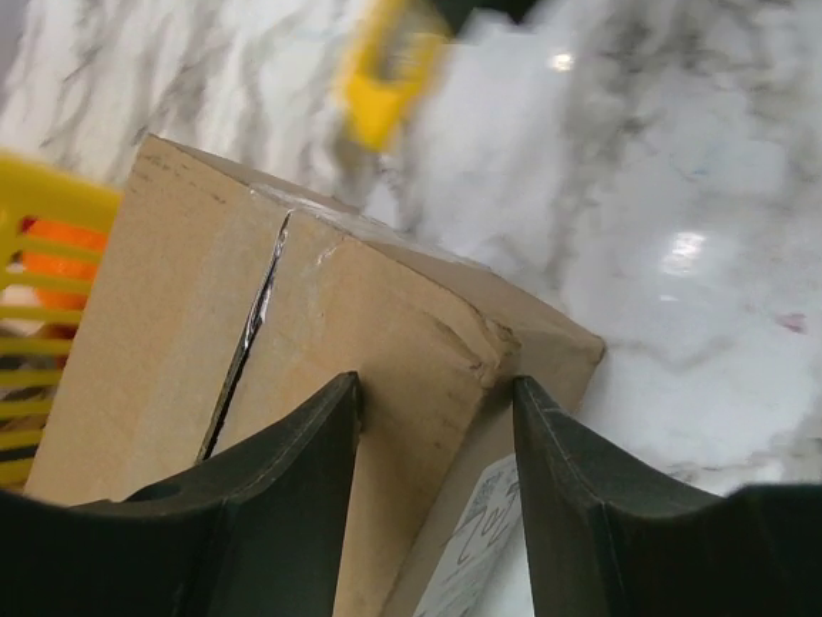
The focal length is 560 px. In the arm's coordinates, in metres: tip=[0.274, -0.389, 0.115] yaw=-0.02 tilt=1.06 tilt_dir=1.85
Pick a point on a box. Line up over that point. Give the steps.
Box: pixel (220, 247)
Spot straight below the gripper: (435, 389)
Error right in the picture ≈ -0.073 m
Error up in the picture ≈ 0.046 m
Picture right, in the arm's axes = (cos(yaw), sin(yaw)) = (cos(-0.02), sin(-0.02)) = (1.000, -0.020)
Picture up, in the arm's axes = (-sin(yaw), cos(yaw)) = (0.020, 1.000)
Move = error right * picture right + error up * picture up = -0.073 * (1.000, -0.020) + 0.046 * (0.020, 1.000) = (-0.072, 0.047) m
Goal = tip + move = (0.274, -0.389) + (-0.072, 0.047) = (0.202, -0.342) m
Distance to move = sqrt((-0.072)^2 + 0.047^2) = 0.086 m
Already lined up (within 0.02 m)? 0.086 >= 0.02, so no
